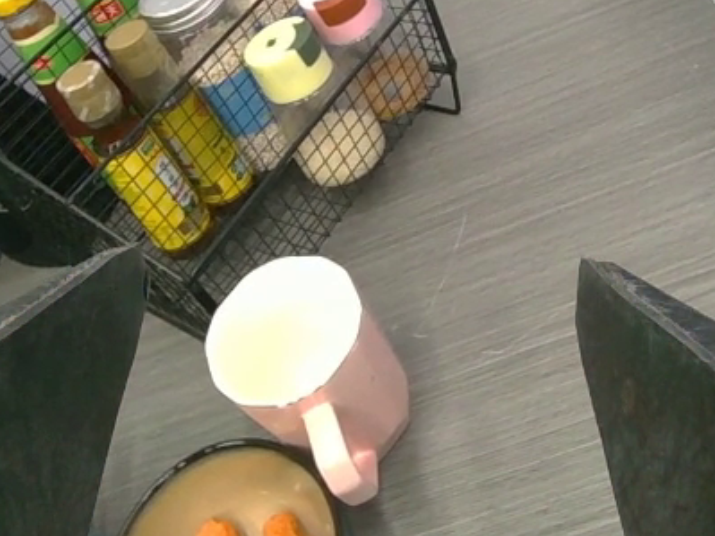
the pink mug seen at column 307, row 368 end-to-end length ... 12 centimeters
width of the pink mug seen at column 307, row 368 ... 7 centimeters
